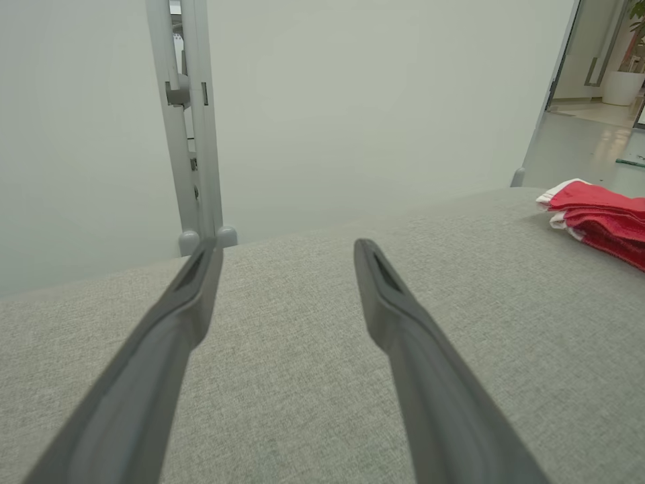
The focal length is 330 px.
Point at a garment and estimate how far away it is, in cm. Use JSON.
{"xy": [634, 232], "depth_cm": 28.9}
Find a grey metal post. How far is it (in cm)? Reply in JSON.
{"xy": [190, 134], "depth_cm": 55.3}
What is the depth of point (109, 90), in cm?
47.8
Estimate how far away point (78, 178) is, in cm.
51.1
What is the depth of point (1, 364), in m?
0.200
